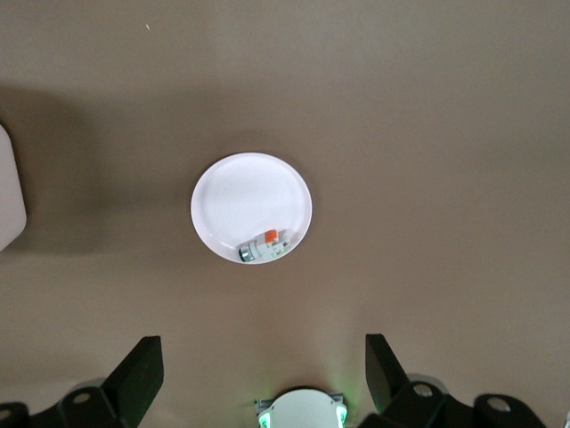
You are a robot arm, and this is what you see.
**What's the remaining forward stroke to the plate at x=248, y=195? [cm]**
37.8 cm or so.

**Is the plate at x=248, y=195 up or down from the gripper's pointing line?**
It's up.

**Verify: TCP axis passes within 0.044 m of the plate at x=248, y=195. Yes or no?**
no

